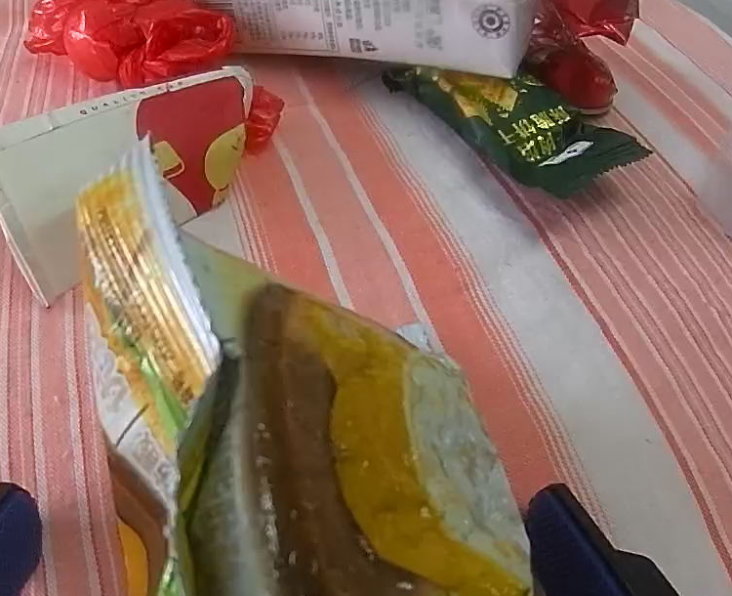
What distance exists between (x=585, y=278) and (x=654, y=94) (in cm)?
14.9

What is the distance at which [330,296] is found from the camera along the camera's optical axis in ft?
0.475

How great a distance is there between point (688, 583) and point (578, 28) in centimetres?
17.8

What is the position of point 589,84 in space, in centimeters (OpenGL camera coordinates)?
(8.6, 8.0, -20.5)

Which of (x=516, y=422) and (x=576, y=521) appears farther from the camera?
(x=516, y=422)

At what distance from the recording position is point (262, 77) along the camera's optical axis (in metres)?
0.208

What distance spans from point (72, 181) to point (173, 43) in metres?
0.076

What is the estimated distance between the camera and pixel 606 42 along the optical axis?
283mm

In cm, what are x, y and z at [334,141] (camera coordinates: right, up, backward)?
(-0.9, 5.0, -18.6)

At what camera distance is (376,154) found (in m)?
0.184

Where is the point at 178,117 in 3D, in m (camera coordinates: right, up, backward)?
(-0.048, 0.048, -0.146)

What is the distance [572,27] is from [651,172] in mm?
60

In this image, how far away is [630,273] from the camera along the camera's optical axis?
166 mm

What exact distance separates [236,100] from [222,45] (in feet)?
0.123

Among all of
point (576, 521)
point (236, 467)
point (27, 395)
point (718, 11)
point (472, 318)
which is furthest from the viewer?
point (718, 11)

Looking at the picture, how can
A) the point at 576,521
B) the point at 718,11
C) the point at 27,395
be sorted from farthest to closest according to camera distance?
the point at 718,11 → the point at 27,395 → the point at 576,521

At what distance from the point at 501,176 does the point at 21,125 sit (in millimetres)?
140

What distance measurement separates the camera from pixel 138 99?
0.143m

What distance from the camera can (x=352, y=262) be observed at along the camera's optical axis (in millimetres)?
153

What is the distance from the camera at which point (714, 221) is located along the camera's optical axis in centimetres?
19.2

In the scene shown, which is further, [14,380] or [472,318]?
[472,318]

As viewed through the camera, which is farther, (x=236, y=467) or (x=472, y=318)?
(x=472, y=318)

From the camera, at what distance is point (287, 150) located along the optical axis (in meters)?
0.180
